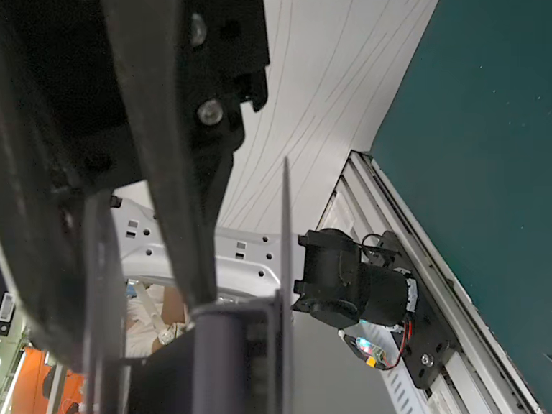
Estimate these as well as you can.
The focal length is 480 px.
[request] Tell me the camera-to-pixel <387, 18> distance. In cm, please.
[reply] Relative to the camera, pixel <387, 18> sits at a depth of 69.7 cm.
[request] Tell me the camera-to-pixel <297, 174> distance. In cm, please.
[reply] Relative to the camera, pixel <297, 174> sits at a depth of 80.0 cm.
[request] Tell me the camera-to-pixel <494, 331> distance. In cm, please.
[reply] Relative to the camera, pixel <494, 331> sits at a depth of 43.5 cm.
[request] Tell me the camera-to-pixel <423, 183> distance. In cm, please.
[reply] Relative to the camera, pixel <423, 183> sits at a depth of 60.8 cm.
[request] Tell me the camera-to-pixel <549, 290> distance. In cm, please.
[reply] Relative to the camera, pixel <549, 290> sits at a depth of 39.5 cm.
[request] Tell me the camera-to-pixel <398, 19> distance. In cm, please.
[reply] Relative to the camera, pixel <398, 19> sits at a depth of 69.8 cm.
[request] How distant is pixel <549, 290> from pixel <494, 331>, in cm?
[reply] The vector from pixel <494, 331> to pixel <549, 290> has a length of 6.3 cm.
